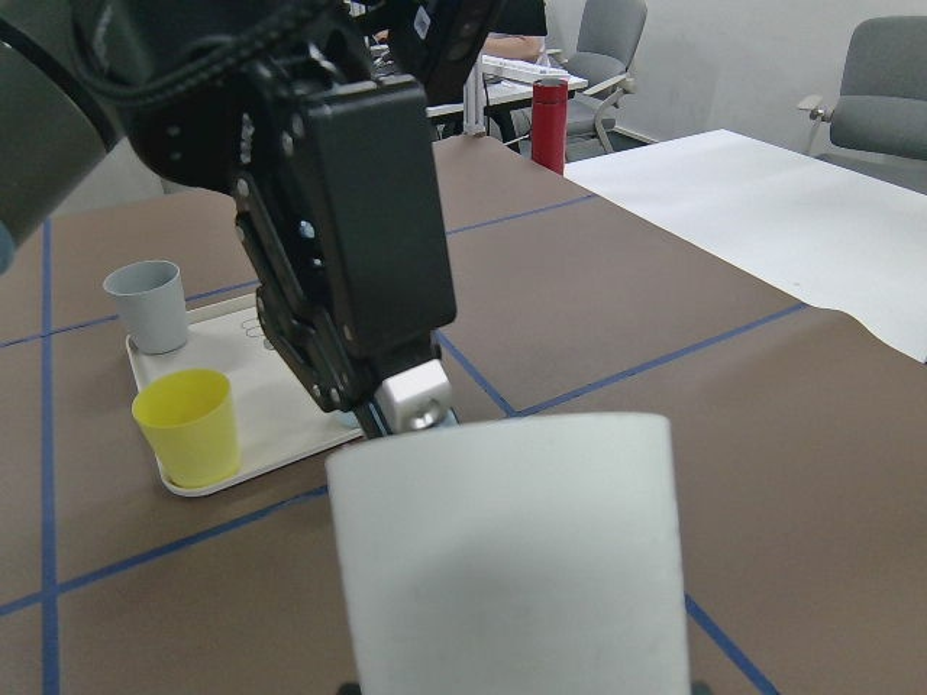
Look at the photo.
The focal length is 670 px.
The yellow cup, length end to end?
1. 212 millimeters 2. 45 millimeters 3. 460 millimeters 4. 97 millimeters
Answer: 4
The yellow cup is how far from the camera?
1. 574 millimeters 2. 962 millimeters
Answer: 1
